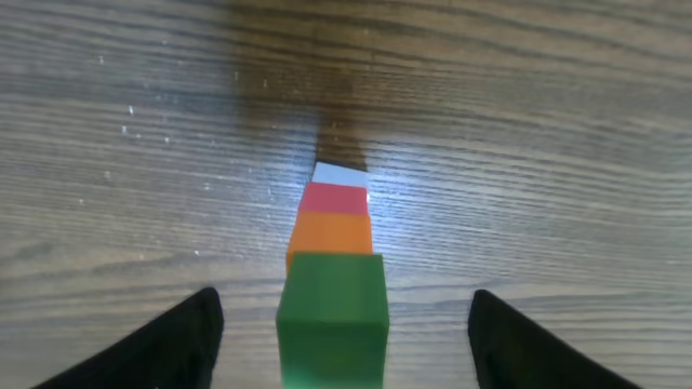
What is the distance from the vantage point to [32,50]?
153mm

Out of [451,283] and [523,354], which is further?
[451,283]

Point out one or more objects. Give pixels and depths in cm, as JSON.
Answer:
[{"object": "orange cube", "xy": [333, 232], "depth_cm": 11.9}, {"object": "pale cube", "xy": [341, 174], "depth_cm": 16.9}, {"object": "red cube", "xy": [336, 200], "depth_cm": 13.7}, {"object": "green cube", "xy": [333, 308], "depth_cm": 9.0}]

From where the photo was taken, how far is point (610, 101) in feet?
0.510

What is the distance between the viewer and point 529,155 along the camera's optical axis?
0.167 meters

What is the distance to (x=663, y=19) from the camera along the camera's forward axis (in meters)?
0.142

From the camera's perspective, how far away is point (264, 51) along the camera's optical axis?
0.151 metres

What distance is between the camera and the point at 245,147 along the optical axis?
0.169 meters

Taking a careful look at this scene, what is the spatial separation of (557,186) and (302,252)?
13.6 centimetres

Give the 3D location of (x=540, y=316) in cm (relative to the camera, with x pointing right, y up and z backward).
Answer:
(11.5, -7.0, -20.8)

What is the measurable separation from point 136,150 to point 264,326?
0.406 ft

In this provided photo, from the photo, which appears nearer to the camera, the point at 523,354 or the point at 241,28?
the point at 523,354

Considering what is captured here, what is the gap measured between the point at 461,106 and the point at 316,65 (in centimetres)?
6.7

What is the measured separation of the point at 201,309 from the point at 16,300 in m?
0.214

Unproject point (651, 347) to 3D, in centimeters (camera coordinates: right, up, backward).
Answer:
(18.9, -9.2, -21.7)

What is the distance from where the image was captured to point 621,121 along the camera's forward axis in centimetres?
15.9

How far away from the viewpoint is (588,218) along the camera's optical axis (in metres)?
0.180

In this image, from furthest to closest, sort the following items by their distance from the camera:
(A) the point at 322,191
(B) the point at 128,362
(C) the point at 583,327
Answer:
(C) the point at 583,327 → (A) the point at 322,191 → (B) the point at 128,362
